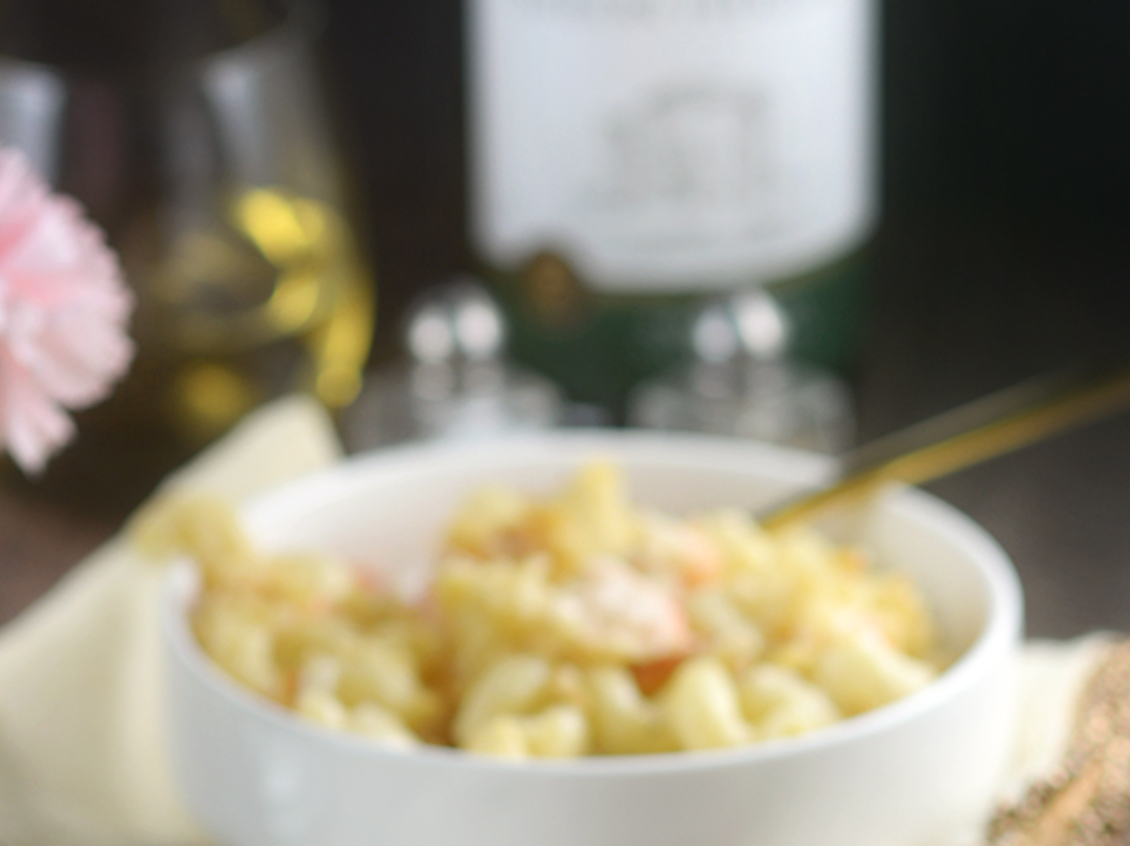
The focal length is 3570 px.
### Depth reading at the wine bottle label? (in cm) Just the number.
71

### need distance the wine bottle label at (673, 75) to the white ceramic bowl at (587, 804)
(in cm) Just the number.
24

